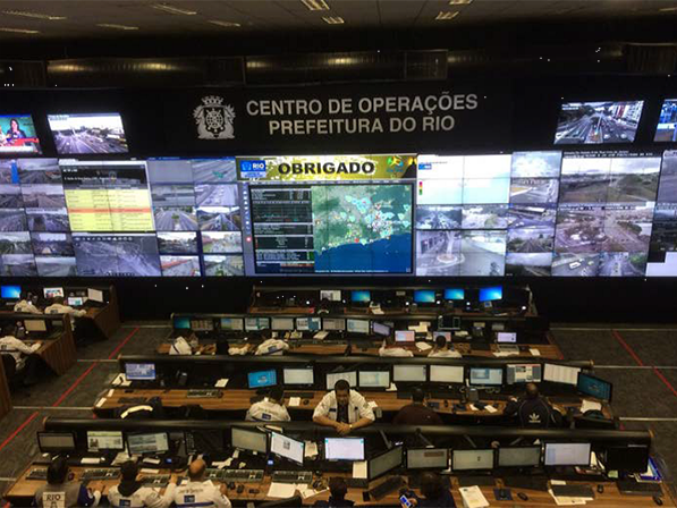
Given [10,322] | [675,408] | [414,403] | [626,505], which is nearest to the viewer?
[626,505]

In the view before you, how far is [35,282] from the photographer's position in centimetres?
1029

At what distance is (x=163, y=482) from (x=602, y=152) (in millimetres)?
7938

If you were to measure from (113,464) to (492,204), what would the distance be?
267 inches

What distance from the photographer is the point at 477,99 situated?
837 centimetres

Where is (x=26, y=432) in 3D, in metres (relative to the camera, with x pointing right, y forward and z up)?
(-3.98, 6.94, -2.28)

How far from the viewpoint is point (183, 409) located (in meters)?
6.04

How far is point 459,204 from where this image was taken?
9177 mm

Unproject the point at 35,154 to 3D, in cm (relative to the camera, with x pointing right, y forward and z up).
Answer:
(-529, 951, 173)

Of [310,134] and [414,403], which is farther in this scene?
[310,134]

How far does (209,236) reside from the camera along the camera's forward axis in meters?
9.71

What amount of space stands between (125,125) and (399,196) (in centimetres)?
479

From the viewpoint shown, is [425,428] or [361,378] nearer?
[425,428]

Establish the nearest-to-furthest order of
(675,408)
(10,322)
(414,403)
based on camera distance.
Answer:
(414,403)
(675,408)
(10,322)

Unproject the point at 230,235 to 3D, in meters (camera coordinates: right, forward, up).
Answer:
(-1.91, 9.66, 0.33)

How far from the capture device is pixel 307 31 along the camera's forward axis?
7708mm

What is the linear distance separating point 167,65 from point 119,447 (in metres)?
4.77

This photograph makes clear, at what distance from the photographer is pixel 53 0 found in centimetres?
401

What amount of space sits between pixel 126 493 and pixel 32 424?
11.0ft

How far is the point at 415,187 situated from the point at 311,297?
2.56 m

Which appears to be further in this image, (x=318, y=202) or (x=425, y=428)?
(x=318, y=202)

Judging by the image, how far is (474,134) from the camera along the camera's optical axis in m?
8.56

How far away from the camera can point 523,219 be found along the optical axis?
30.1 ft
